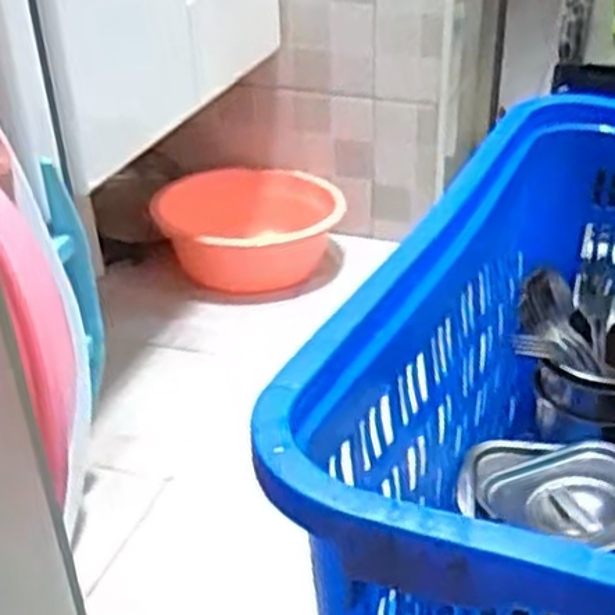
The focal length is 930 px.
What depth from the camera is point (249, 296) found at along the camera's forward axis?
155.1cm

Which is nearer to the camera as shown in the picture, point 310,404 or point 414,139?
point 310,404

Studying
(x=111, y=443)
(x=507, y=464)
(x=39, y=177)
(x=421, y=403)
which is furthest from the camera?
(x=111, y=443)

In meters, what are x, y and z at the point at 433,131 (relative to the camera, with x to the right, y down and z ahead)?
(0.221, -0.296, 1.643)

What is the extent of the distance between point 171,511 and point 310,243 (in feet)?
1.759

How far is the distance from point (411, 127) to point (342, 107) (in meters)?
0.127

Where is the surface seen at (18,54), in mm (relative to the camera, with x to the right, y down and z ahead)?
(-344, -298, 1231)

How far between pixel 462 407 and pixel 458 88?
3.561ft

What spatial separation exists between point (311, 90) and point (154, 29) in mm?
471

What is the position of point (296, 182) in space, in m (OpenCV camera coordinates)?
(-0.014, -0.212, 1.690)

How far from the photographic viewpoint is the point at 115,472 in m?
1.204

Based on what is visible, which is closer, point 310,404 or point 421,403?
point 310,404

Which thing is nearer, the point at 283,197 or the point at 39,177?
the point at 39,177

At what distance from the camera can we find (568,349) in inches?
35.38

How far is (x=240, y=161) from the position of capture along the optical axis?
1766mm

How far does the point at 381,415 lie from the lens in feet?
1.927

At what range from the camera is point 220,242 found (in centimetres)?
152.5

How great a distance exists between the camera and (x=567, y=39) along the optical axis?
3.102 feet

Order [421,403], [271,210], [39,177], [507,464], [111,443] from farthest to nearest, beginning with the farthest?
[271,210]
[111,443]
[39,177]
[507,464]
[421,403]

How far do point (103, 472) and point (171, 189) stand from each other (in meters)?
0.623

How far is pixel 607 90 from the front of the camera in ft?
2.974

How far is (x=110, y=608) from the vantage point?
995mm

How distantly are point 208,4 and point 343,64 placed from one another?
14.34 inches
